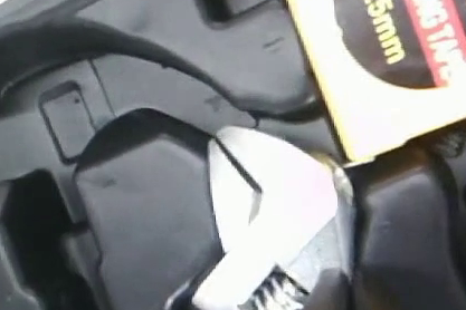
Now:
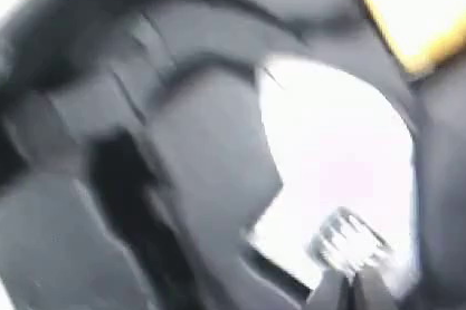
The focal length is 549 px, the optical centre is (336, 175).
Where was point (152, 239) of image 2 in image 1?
[63, 289]
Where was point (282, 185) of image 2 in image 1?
[215, 254]
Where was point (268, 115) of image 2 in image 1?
[210, 185]
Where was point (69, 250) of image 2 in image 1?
out of view
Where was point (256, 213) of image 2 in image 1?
[184, 278]
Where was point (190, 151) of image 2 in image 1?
[122, 207]
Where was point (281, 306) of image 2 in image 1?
out of view
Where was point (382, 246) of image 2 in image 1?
out of view
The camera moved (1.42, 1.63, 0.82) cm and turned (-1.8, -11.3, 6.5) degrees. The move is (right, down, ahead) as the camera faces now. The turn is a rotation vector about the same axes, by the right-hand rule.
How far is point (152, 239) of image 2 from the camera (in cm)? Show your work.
In image 1: (63, 289)
Lens distortion: small
With the camera's turn undone = (63, 289) rotated by (1.8, 11.3, -6.5) degrees = (201, 286)
Parallax in x = 201 - 152 = 49 px
Pixels from centre = 201 - 336 = -135 px
Depth = (focal length × move right - pixels from centre × move ahead) / parallax = (549 × 1.42 - (-135) × 0.82) / 49 = (779.58 - (-110.7)) / 49 = 890.28 / 49 = 18.2 cm
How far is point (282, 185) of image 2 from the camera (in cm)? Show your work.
In image 1: (215, 254)
Lens distortion: small
With the camera's turn undone = (215, 254) rotated by (1.8, 11.3, -6.5) degrees = (334, 242)
Parallax in y = 242 - 185 = 57 px
Pixels from centre = 242 - 175 = 67 px
Depth = (focal length × move down - pixels from centre × move ahead) / parallax = (549 × 1.63 - 67 × 0.82) / 57 = (894.87 - 54.94) / 57 = 839.93 / 57 = 14.7 cm
